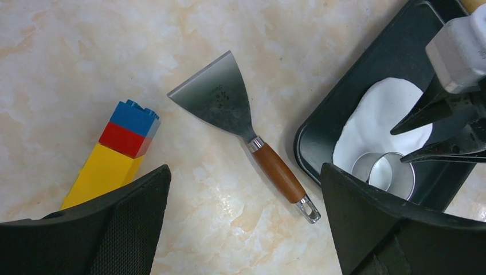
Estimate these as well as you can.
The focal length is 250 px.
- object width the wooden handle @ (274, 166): 2.4 cm
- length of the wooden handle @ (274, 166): 7.6 cm
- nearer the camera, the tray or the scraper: the scraper
